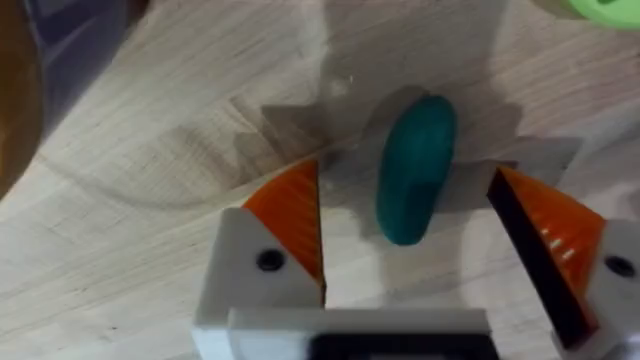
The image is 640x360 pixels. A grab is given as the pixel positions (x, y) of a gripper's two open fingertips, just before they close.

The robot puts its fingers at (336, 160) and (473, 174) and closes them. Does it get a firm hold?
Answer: Yes

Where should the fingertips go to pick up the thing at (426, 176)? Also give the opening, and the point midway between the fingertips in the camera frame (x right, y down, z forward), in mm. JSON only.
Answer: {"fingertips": [[356, 163], [454, 168]], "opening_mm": 50, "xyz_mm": [45, -9, 184]}

